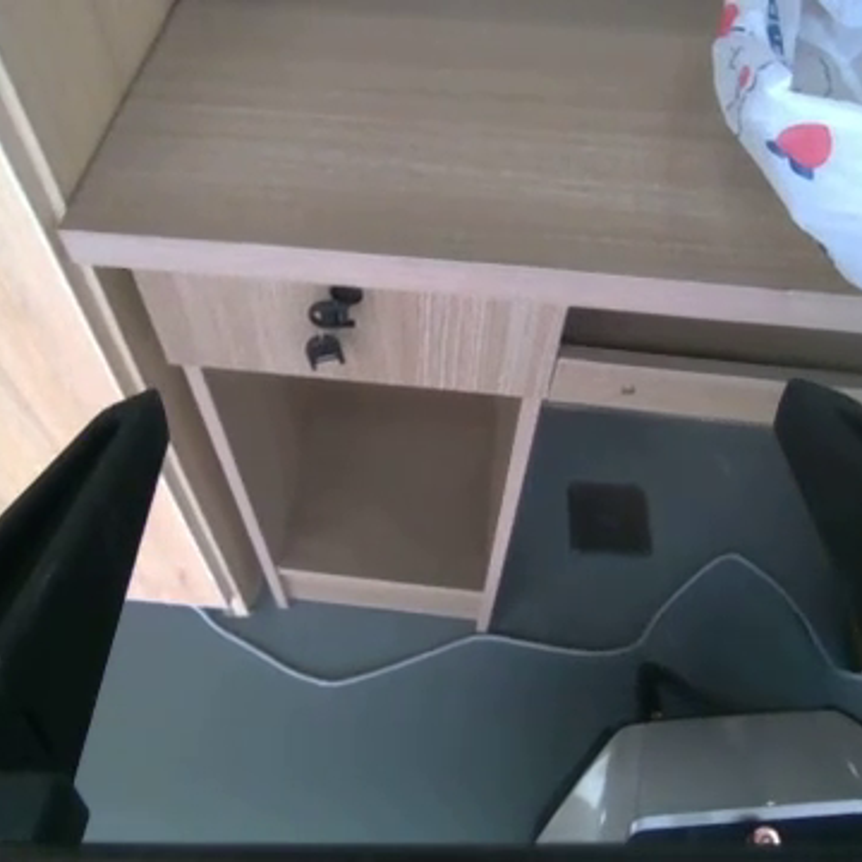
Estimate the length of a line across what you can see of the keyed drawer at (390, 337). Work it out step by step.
Physical size ≈ 28.2 cm
Edges: (153, 316), (553, 352)
Size in pixels = √((553 - 153)² + (352 - 316)²) = 402 px
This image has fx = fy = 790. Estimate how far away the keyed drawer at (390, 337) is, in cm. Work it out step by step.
Depth = focal length × physical size / size in pixels = 790 × 28.2 / 402 = 55.4 cm
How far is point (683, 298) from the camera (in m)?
0.47
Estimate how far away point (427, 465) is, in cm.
103.3
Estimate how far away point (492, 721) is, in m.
0.99
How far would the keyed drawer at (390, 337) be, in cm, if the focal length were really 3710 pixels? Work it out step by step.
Depth = focal length × physical size / size in pixels = 3710 × 28.2 / 402 = 260.3 cm
